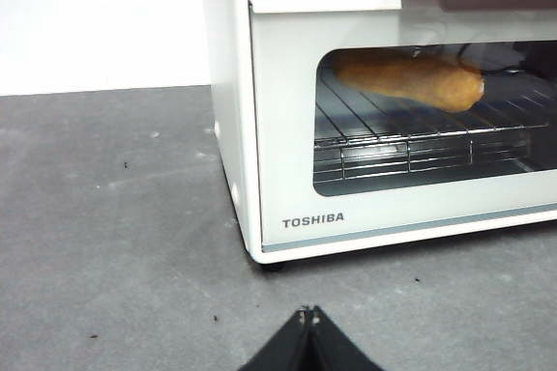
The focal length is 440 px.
Is the oven at pixel (282, 125) less than 9.6 cm from the gripper's fingertips?
[1] No [2] Yes

1

